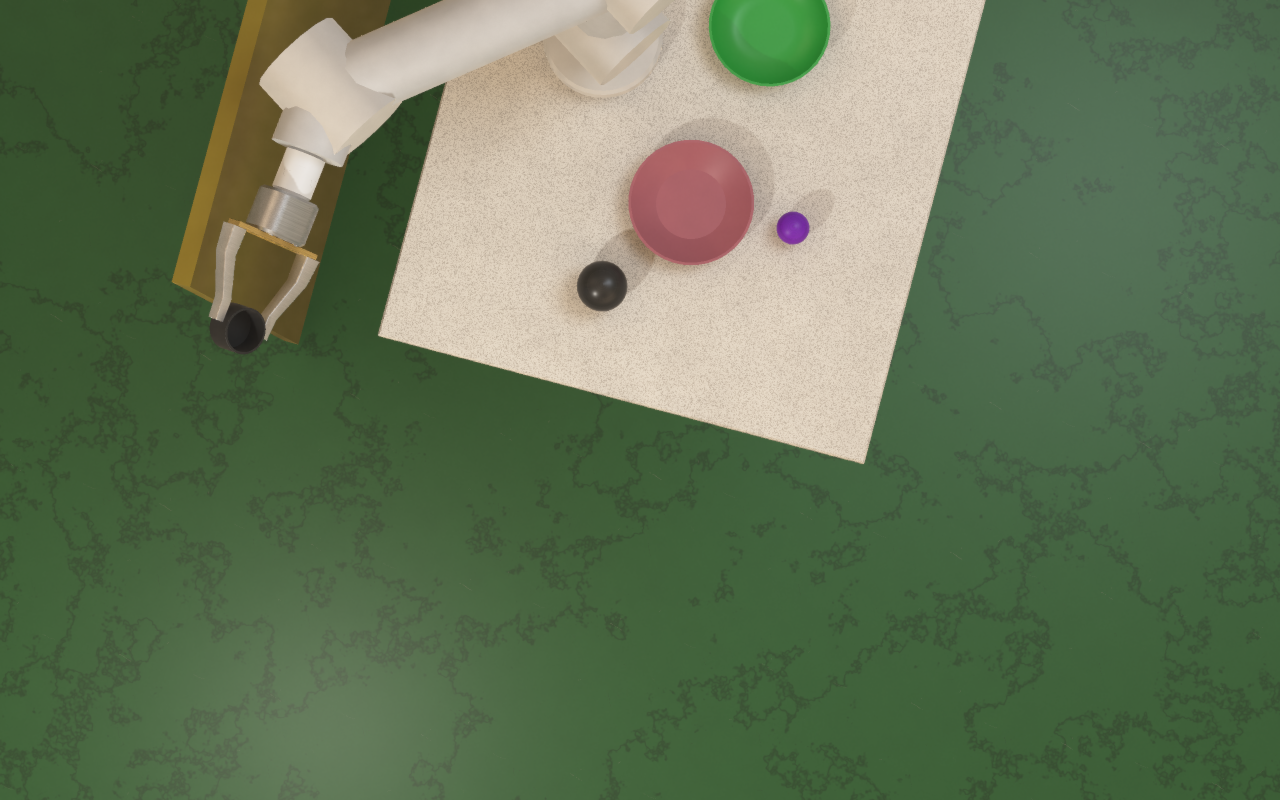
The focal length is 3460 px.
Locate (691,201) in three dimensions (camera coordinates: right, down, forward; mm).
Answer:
(58, -223, 3889)

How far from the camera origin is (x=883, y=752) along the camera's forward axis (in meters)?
4.761

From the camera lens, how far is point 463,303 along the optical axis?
3.889 meters

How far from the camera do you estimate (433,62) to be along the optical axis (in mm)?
3548

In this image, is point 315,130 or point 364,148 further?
point 364,148

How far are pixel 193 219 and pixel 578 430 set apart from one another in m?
1.219

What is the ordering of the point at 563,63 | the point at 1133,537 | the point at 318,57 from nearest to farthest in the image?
the point at 318,57
the point at 563,63
the point at 1133,537

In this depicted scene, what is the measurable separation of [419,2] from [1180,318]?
114.0 centimetres

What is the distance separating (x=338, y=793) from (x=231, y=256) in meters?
1.387

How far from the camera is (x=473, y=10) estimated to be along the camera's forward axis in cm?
353.4

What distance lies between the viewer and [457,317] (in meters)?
3.889

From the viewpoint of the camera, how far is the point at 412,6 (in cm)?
480.0

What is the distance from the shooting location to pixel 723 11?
3.887m

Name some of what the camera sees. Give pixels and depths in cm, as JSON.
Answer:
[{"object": "ball", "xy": [792, 227], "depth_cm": 385.5}, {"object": "plate", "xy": [691, 202], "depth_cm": 388.9}]

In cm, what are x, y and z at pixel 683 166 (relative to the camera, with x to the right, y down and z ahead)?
(4.9, -26.2, 388.9)

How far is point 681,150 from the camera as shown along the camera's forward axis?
3.877 meters

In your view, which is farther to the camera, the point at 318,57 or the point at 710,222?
the point at 710,222

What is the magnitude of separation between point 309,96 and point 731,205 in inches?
21.99
